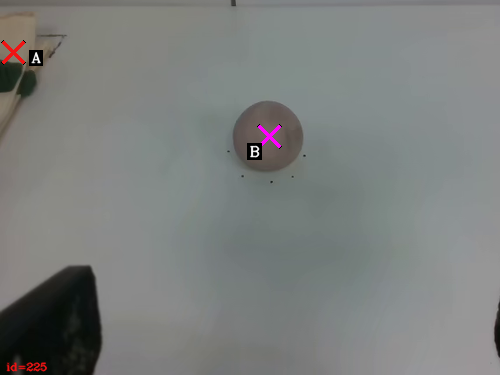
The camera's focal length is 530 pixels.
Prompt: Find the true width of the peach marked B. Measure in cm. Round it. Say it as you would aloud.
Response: Six centimetres.

